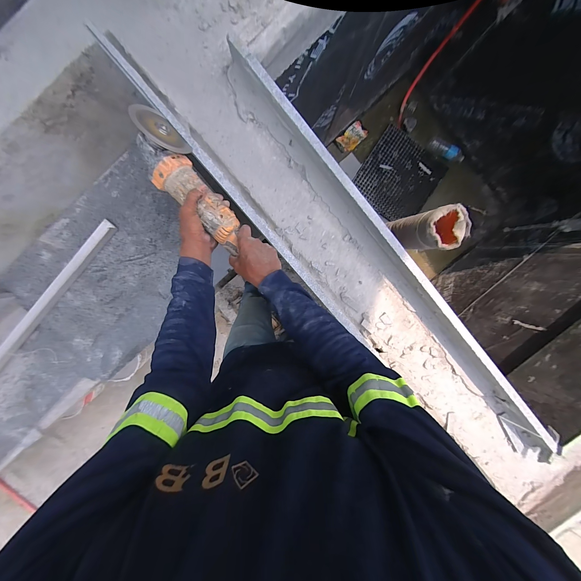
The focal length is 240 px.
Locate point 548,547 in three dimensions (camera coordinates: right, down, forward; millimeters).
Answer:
(180, 180, 170)

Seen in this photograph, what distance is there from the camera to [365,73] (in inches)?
39.58

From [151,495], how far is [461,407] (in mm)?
726

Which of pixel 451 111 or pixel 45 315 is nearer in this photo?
pixel 45 315

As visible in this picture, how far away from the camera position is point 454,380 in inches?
24.80

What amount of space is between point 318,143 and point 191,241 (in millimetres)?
317

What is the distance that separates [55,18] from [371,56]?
3.127ft

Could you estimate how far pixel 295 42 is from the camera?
22.29 inches

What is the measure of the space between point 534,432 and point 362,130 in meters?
1.614

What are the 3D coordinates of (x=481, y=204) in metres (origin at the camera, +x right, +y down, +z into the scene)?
(1.224, -0.550, 1.562)

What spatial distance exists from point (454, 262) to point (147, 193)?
1.752 m

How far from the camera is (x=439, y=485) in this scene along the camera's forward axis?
209 millimetres

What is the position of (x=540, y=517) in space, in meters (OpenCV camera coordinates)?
(0.631, 0.575, 0.617)

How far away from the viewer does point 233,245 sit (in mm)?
506

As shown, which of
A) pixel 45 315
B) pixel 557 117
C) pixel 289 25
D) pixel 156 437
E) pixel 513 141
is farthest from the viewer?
pixel 513 141

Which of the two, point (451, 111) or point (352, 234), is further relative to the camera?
point (451, 111)

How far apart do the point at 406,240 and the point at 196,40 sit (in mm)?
639

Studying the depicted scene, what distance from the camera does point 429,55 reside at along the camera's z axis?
4.082ft

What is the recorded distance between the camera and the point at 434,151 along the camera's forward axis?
1.487 m

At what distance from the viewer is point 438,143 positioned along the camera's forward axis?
1.455 m

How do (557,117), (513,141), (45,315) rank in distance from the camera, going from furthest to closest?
(513,141) > (557,117) > (45,315)

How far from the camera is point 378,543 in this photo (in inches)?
6.53
